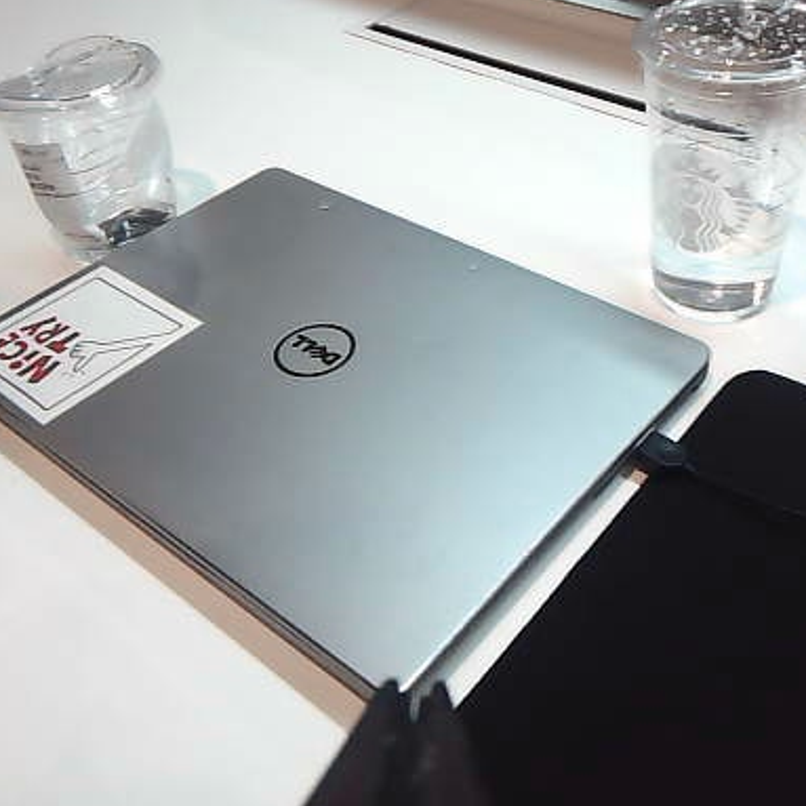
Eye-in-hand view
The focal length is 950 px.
[request] Tell me how far the end effector's fingertips are from the wet lid at (741, 32).
[reply] around 40.1 cm
[request] Please say distance from gripper finger tip until the thin silver-grey laptop.
[reply] around 35.0 cm
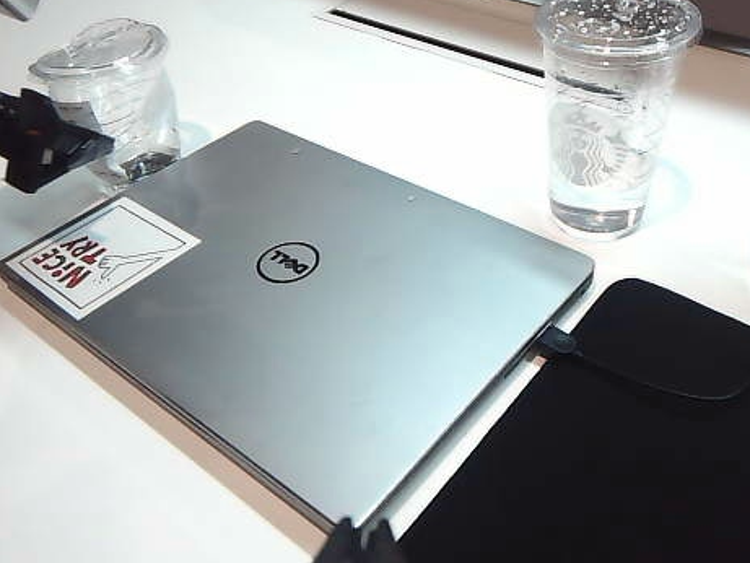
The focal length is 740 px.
[request] Tell me how far the end effector's fingertips are from the thin silver-grey laptop.
[reply] around 34.9 cm
[request] Please say distance from gripper finger tip until the wet lid at (625, 17).
[reply] around 39.9 cm
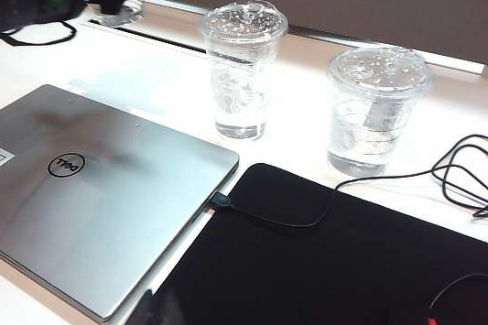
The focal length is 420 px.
[request] Tell me how far the end effector's fingertips are from the wet lid at (246, 21).
[reply] around 39.7 cm
[request] Please say distance from gripper finger tip until the thin silver-grey laptop.
[reply] around 36.0 cm
